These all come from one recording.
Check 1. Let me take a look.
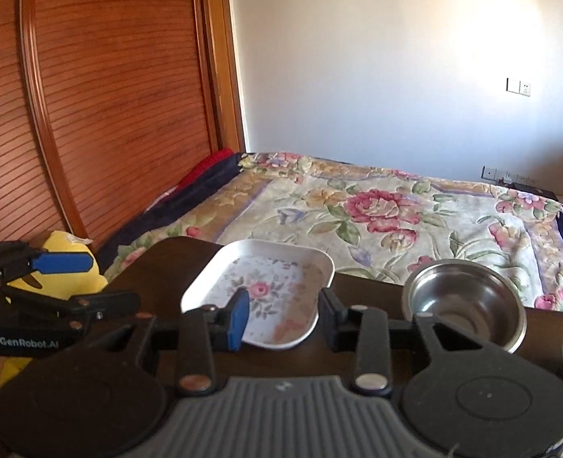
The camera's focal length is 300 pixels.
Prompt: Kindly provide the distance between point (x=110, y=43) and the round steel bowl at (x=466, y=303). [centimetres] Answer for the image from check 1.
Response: The distance from point (x=110, y=43) to the round steel bowl at (x=466, y=303) is 103.3 cm.

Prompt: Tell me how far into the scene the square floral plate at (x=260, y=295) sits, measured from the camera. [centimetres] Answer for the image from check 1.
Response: Looking through the camera, the square floral plate at (x=260, y=295) is about 33.2 cm away.

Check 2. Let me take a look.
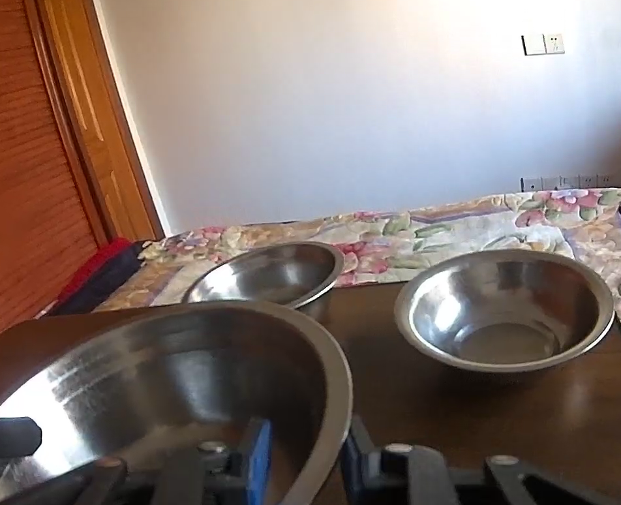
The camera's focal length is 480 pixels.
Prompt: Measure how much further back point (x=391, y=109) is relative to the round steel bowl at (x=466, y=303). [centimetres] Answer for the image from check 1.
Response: The distance from the camera to point (x=391, y=109) exceeds that to the round steel bowl at (x=466, y=303) by 143.2 cm.

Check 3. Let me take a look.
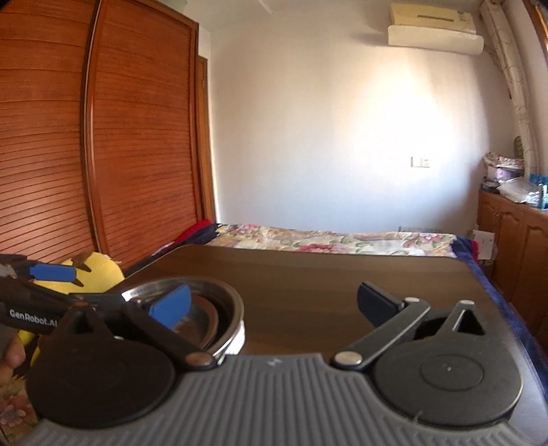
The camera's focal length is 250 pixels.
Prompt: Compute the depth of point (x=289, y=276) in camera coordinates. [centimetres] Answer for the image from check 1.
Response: Along the camera's viewing axis, point (x=289, y=276) is 35.2 cm out.

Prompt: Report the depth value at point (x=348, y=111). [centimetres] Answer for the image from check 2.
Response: Seen from the camera, point (x=348, y=111) lies at a depth of 201.5 cm.

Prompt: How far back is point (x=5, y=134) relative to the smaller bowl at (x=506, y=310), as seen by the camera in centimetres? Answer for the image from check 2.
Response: The depth of point (x=5, y=134) minus the depth of the smaller bowl at (x=506, y=310) comes out to 76.7 cm.

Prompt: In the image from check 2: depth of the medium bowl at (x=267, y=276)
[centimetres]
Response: The depth of the medium bowl at (x=267, y=276) is 40.7 cm.

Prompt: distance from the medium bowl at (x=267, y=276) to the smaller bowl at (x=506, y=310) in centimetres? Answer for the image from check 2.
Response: The medium bowl at (x=267, y=276) and the smaller bowl at (x=506, y=310) sit about 19.7 cm from each other.

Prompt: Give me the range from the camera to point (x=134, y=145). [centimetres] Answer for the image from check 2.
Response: Seen from the camera, point (x=134, y=145) lies at a depth of 232.2 cm.

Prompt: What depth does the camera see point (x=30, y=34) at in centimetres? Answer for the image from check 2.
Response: The range from the camera to point (x=30, y=34) is 113.9 cm.

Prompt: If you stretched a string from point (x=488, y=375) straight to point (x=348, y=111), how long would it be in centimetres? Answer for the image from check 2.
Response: The distance of point (x=488, y=375) from point (x=348, y=111) is about 191.5 cm.

